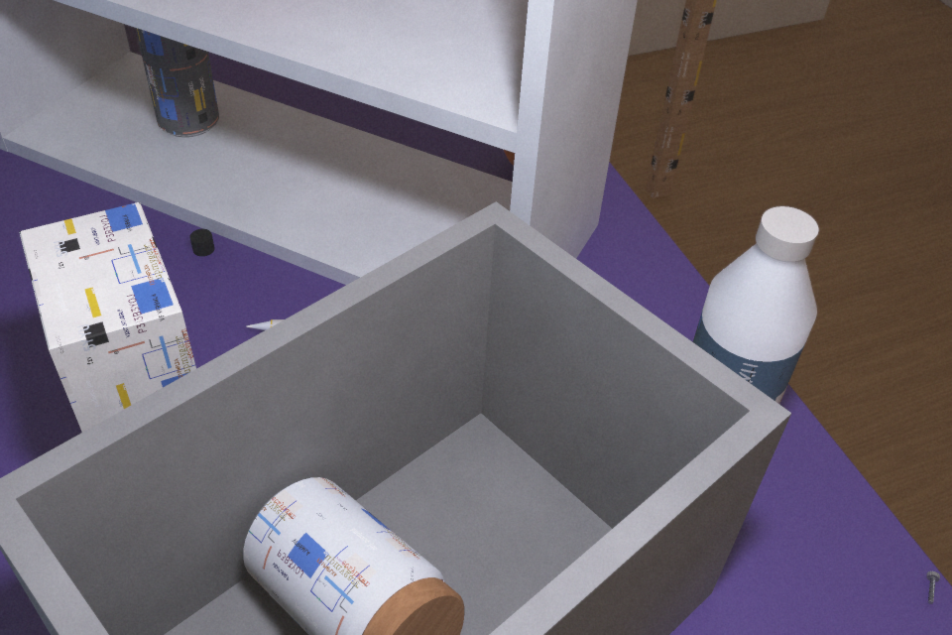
Camera-to-cap seen at (202, 242) range, in millimetres? Use a full sentence.
The camera's distance to the cap seen at (202, 242) comes out to 743 mm.
Camera-to-bolt seen at (932, 579) range, in millimetres? Use a full sentence.
The camera's distance to the bolt seen at (932, 579) comes out to 578 mm.
Camera-to-surface at (480, 280) range, in millimetres? Use a full sentence.
The camera's distance to the surface at (480, 280) comes out to 557 mm.
Camera-to-surface at (296, 186) range, in millimetres? Use a full sentence.
The camera's distance to the surface at (296, 186) comes out to 796 mm.
Camera-to-surface at (715, 186) range, in millimetres? Use a full sentence.
The camera's distance to the surface at (715, 186) comes out to 2154 mm.
Camera-to-surface at (679, 224) range, in millimetres? Use a full sentence.
The camera's distance to the surface at (679, 224) comes out to 2055 mm.
is the surface at (56, 585) nearer to camera compared to the surface at (360, 541)
Yes.
